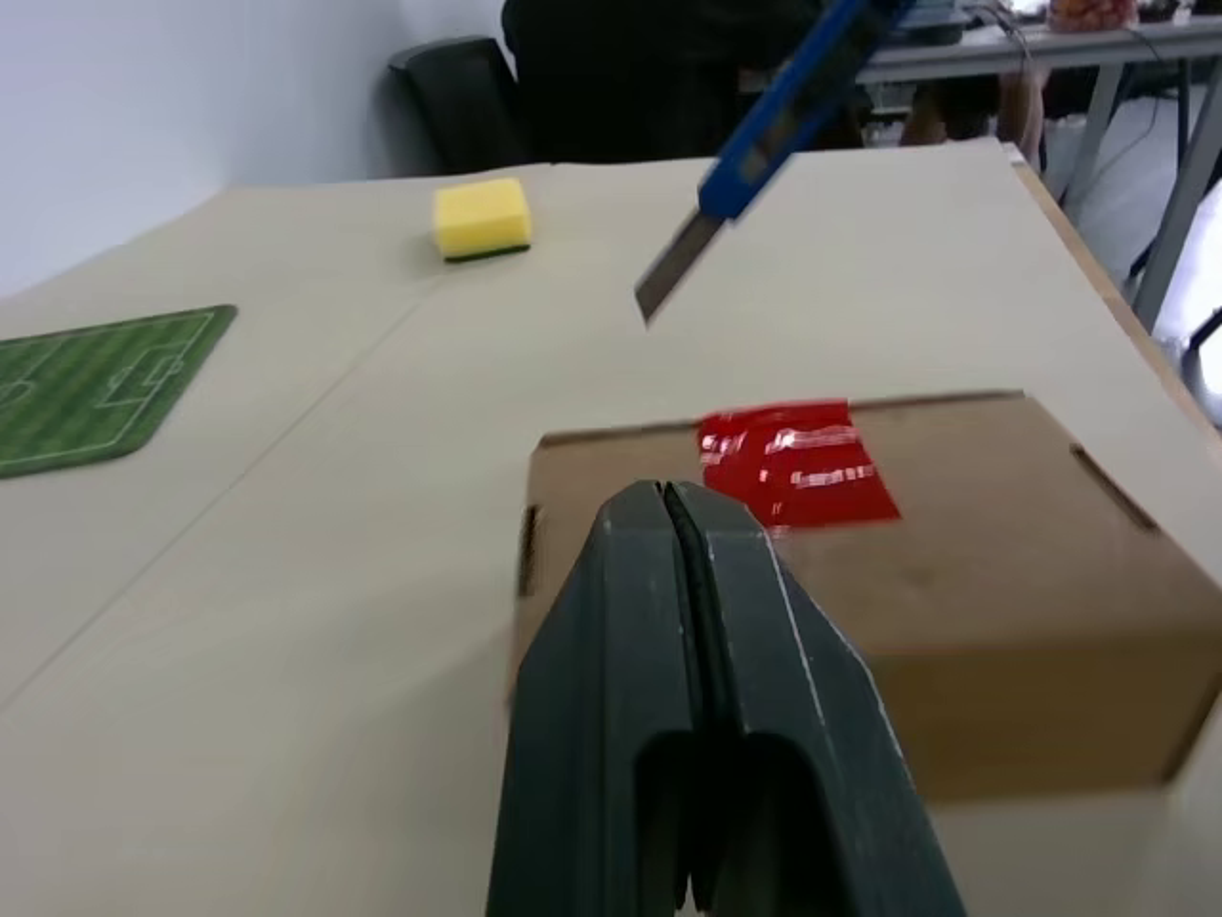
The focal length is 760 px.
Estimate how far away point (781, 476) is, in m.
0.191
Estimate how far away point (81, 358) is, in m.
0.465
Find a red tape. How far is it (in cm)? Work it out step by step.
Location: (795, 463)
Edge pixels: (704, 474), (869, 459)
Apparent size = √((869 - 704)² + (474 - 459)²) = 166 px
True size ≈ 4.4 cm
Distance = focal length · true size / apparent size = 760 · 4.4 / 166 = 20.1 cm
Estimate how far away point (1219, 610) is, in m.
0.148
